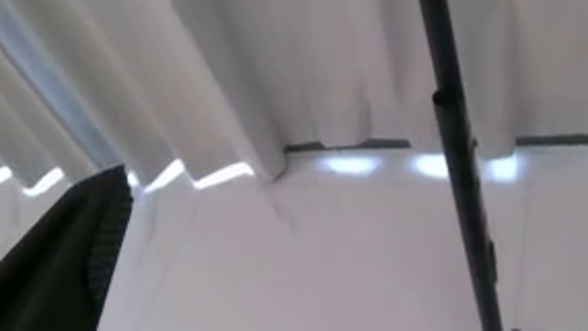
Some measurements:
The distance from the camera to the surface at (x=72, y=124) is 1.64m.
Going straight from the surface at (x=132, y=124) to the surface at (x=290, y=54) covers 0.43m.
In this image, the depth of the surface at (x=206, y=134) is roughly 1.61m.
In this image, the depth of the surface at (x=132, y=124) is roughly 1.63m.
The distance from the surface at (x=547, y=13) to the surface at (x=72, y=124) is 1.10m.
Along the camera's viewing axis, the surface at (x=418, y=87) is 1.41m out.
